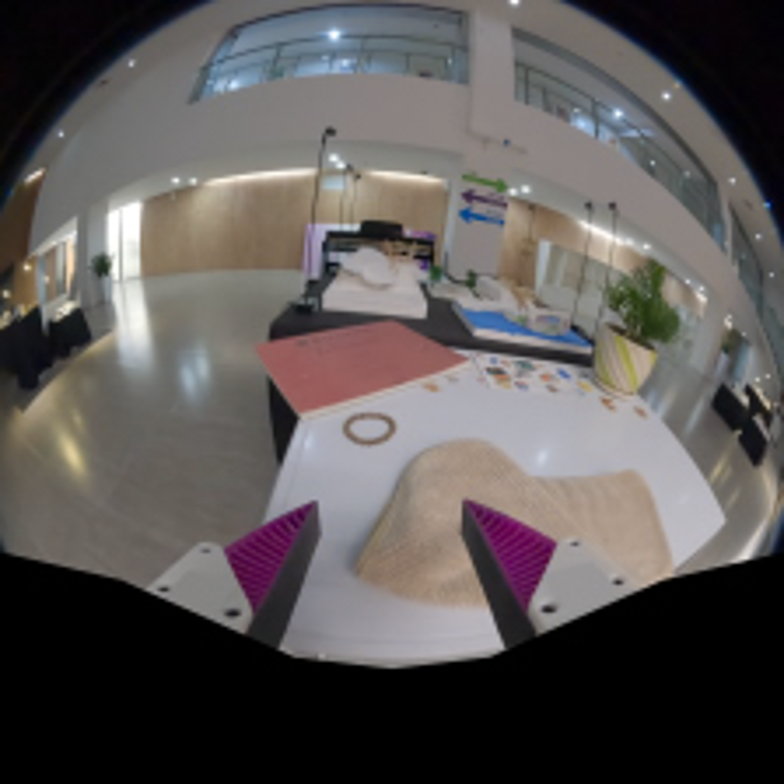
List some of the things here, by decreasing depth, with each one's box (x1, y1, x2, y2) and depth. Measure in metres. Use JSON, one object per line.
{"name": "white pillow", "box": [343, 248, 396, 287], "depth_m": 0.987}
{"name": "blue folder", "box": [462, 308, 592, 346], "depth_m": 0.929}
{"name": "potted green plant", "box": [595, 259, 679, 396], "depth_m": 0.543}
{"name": "red folder", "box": [256, 322, 469, 420], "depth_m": 0.523}
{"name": "beige knit hat", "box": [357, 441, 672, 606], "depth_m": 0.236}

